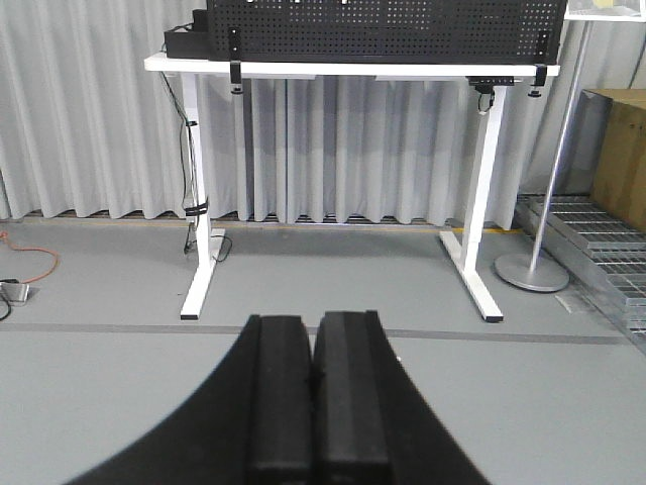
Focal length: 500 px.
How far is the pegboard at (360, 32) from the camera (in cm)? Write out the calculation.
Real size ≈ 97.6 cm
Opposite edges: (209, 32), (559, 32)
Apparent size = 559 − 209 = 350 px
Distance from the camera = focal length × real size ÷ apparent size = 500 × 97.6 ÷ 350 = 139.4 cm
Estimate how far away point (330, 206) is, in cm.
238.7
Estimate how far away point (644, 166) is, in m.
1.886
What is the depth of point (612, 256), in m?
1.833
